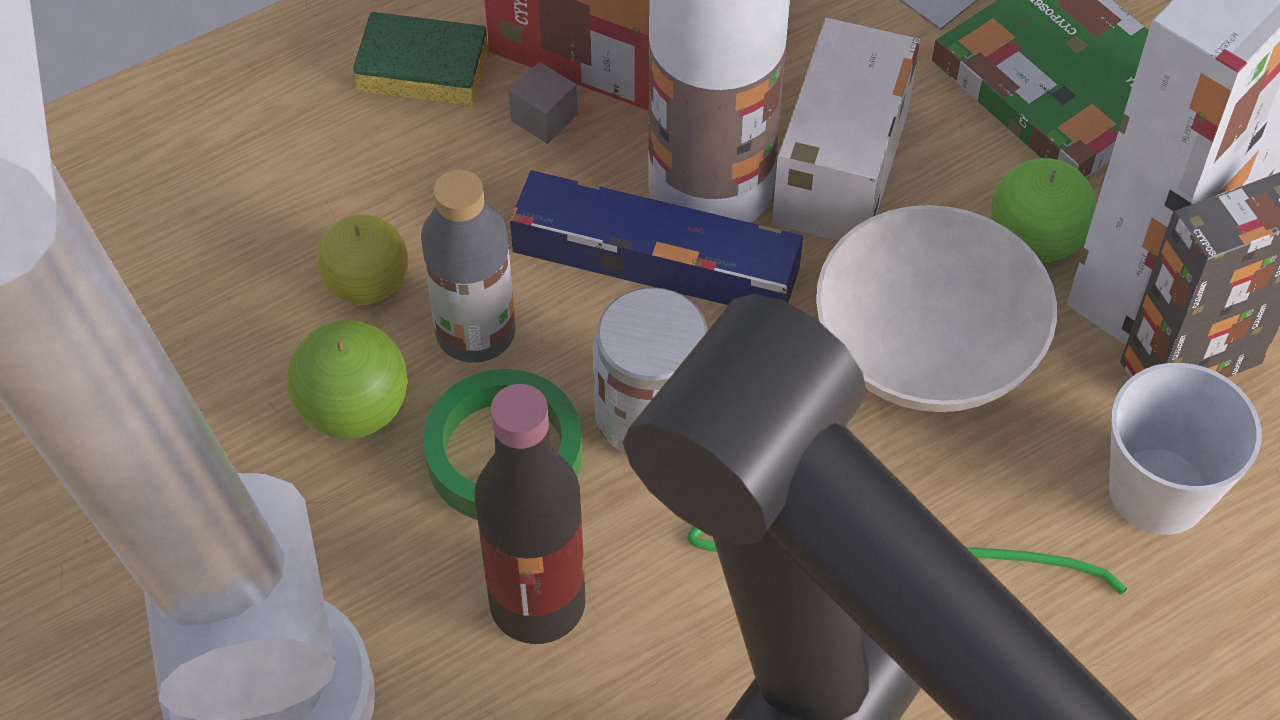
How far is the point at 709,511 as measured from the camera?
2.980ft

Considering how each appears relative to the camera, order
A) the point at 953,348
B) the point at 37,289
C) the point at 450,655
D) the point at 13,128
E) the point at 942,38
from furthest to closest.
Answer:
1. the point at 942,38
2. the point at 953,348
3. the point at 450,655
4. the point at 37,289
5. the point at 13,128

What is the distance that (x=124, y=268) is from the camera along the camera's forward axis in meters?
1.459

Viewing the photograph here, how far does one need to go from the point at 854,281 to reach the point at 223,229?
1.433ft

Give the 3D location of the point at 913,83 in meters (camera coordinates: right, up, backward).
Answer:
(0.198, 0.201, -1.545)

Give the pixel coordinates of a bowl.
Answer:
(938,306)

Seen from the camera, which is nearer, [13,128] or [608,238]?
[13,128]

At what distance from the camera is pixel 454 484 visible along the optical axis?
1.340 metres

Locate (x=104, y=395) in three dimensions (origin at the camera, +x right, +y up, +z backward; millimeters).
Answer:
(-231, -15, -918)

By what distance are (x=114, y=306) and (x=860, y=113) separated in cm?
66.4

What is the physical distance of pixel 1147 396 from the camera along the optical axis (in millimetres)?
1334

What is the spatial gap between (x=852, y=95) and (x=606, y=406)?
0.282m

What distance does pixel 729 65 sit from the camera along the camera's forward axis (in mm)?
1324

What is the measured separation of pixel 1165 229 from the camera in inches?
51.70

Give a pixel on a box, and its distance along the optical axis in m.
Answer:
(1213, 285), 1.287 m

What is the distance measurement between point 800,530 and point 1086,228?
0.598 metres

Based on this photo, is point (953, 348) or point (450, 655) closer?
point (450, 655)

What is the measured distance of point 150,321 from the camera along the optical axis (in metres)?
1.435

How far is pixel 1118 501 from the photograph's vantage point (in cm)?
134.5
